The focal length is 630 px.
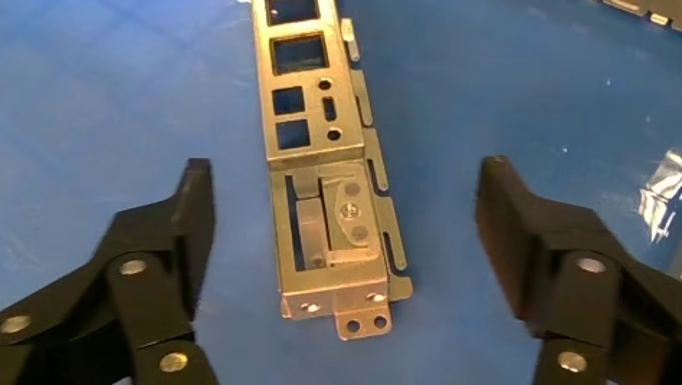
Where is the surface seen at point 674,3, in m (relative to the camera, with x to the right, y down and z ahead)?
(0.115, -0.065, 0.218)

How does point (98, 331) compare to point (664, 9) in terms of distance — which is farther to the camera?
point (664, 9)

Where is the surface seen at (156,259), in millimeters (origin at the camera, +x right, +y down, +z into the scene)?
(-35, 13, 118)

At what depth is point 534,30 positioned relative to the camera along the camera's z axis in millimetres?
227

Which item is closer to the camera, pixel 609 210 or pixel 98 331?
pixel 98 331

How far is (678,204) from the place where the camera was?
189 millimetres

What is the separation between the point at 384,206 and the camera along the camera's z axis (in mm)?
184

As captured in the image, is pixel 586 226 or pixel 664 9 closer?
pixel 586 226

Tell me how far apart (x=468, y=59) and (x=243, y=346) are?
0.12 meters

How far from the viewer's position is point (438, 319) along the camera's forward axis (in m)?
0.17

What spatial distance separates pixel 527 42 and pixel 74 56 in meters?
0.17

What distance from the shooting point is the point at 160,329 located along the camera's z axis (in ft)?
0.33

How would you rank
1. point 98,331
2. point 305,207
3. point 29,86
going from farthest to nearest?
point 29,86
point 305,207
point 98,331

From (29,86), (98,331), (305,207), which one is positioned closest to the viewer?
(98,331)

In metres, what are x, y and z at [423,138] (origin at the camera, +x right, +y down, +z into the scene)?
(0.026, -0.018, 0.203)

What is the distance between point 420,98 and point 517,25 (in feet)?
0.17

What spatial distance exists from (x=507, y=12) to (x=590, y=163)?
0.228 feet

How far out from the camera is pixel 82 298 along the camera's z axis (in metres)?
0.11

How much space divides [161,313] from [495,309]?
101mm

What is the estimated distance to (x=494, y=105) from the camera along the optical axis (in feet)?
0.69

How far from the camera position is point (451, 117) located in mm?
208

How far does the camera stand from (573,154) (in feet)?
0.65

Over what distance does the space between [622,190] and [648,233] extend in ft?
0.05
